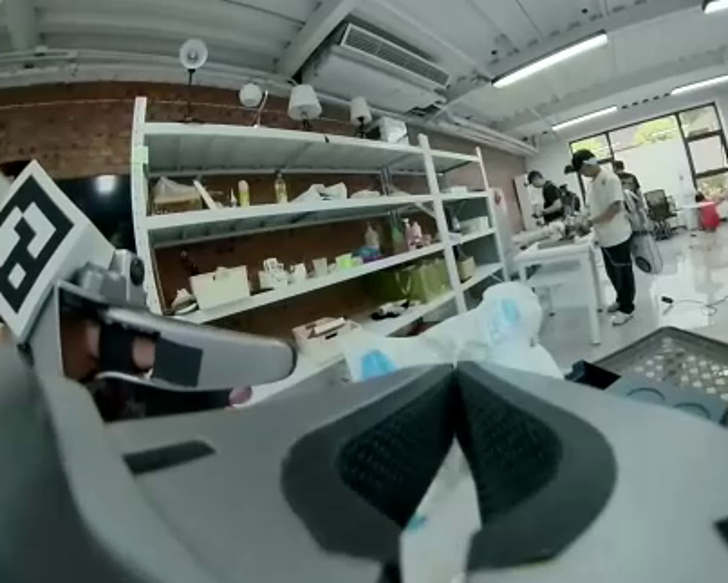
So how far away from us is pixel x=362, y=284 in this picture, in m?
That's 2.518 metres.
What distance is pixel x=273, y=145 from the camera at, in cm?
That's 152.6 centimetres.
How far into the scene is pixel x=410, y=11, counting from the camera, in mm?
Roughly 1472 millimetres from the viewpoint.
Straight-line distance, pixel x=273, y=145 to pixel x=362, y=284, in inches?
Around 54.3 inches.
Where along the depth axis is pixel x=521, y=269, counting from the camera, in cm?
It's about 190.5 centimetres away.
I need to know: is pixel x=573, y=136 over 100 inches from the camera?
yep
